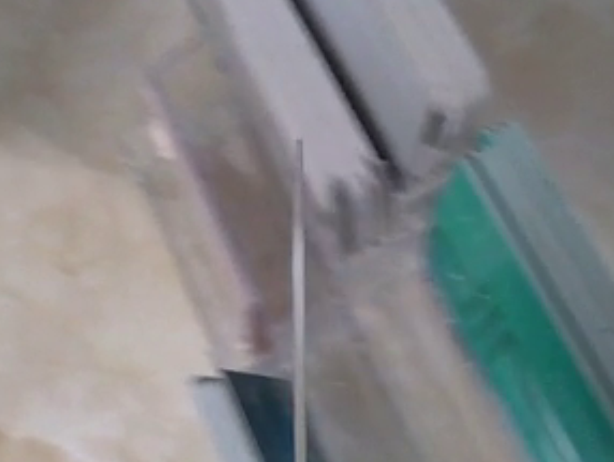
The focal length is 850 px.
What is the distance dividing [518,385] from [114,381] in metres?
0.169

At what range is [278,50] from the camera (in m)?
0.215

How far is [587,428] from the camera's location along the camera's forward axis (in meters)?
0.166

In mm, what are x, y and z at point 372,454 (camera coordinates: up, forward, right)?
(-74, 276, 22)

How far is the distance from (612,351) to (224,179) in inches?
7.49

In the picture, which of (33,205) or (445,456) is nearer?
(445,456)

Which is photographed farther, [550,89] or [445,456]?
[550,89]

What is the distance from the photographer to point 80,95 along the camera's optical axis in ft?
1.149

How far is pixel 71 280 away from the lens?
0.326m

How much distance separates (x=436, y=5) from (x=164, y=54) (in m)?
0.181

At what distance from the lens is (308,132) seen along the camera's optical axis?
208 millimetres

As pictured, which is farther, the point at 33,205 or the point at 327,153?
the point at 33,205

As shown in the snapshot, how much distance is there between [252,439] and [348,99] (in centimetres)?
9.7

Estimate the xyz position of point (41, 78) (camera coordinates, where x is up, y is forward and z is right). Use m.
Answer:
(0.063, 0.358, -0.111)

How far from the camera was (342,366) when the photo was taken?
288 millimetres

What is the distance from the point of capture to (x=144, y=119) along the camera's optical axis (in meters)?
0.339

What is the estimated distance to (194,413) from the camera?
0.297 m

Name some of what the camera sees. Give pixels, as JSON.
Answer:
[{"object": "credit cards", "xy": [299, 347]}]
